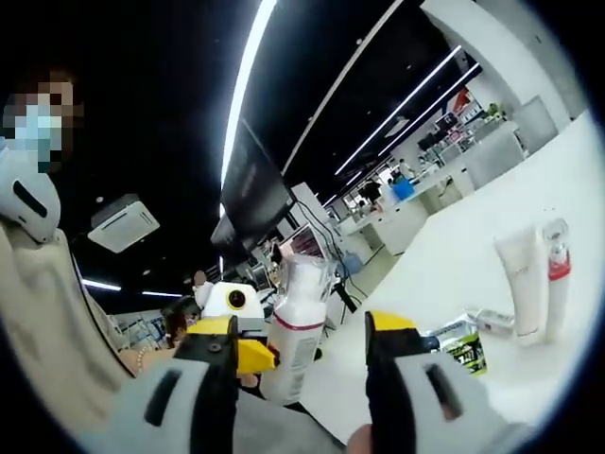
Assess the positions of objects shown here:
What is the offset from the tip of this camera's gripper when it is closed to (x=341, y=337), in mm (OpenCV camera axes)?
(117, 291, 417)

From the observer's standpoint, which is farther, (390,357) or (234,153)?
(234,153)

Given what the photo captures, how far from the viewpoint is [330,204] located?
5.812 m

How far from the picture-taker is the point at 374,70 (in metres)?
2.344

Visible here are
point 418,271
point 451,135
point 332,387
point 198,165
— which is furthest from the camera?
point 451,135

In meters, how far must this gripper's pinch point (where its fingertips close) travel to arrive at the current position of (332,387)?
0.377

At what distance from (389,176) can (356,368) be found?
19.711 feet

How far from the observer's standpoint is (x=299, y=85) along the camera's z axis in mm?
2148

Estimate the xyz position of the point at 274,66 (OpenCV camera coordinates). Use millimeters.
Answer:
(-292, -1791, 1683)

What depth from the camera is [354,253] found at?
366.7cm

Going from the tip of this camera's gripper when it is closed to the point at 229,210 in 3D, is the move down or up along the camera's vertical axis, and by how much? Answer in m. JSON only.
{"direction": "up", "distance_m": 0.144}

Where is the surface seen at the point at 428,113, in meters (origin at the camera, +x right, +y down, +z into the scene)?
(3.671, -3.258, 4.134)

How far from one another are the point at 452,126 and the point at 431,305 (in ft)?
16.366

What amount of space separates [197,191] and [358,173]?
14.864ft

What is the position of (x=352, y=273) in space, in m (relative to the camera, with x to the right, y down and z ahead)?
(0.974, 0.896, 3.613)

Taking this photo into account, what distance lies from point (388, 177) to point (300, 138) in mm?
3421

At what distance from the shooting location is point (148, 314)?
166.16 inches

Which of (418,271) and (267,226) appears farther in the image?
(267,226)

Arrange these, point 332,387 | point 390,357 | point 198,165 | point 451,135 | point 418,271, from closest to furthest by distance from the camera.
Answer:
point 390,357
point 332,387
point 418,271
point 198,165
point 451,135

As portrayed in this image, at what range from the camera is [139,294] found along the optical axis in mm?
3804

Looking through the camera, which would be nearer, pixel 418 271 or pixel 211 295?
pixel 211 295

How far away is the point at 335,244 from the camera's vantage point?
13.402 feet

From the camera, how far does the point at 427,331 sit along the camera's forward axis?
314mm

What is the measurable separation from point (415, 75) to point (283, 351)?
15.996ft

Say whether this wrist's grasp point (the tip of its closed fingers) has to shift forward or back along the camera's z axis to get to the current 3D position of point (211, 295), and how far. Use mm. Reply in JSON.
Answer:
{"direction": "forward", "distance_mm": 92}

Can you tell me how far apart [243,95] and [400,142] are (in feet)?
17.213

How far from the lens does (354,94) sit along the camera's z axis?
279.3cm
